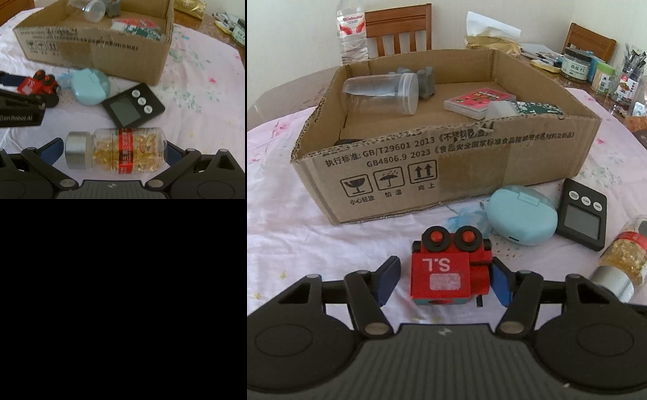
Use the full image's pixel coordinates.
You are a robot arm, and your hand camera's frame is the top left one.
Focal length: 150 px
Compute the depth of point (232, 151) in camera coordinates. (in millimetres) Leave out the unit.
161
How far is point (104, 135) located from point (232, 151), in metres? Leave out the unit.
0.19
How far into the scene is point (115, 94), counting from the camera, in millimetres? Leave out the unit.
205
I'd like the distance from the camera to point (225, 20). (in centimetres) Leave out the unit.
42
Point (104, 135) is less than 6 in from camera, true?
yep
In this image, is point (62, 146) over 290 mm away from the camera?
nope
